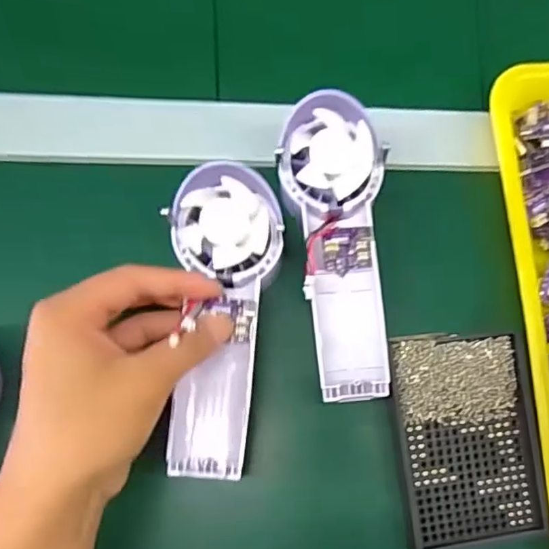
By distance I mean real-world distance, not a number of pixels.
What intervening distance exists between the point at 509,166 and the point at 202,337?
8.97 inches

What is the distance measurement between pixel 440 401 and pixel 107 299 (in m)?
0.200

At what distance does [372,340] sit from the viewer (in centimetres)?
32.3

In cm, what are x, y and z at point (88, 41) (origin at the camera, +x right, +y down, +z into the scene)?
(-16.3, -20.3, 61.7)

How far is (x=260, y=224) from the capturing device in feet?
1.070

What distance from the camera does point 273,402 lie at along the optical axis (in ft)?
1.544

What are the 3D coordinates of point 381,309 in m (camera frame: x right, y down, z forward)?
(0.068, 0.024, 0.327)

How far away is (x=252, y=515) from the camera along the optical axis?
445 mm

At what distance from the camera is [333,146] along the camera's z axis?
1.105 ft

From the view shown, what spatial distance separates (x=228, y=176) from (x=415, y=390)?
0.547ft

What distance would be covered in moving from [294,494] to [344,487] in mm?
51

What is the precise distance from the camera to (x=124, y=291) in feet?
0.998

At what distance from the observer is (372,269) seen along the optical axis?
0.332 meters

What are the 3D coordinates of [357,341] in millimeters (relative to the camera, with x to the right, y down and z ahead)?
(53, 43, 327)

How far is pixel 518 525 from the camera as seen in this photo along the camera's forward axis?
0.290m

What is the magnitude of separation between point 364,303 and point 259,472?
0.687 ft

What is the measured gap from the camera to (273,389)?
18.56 inches
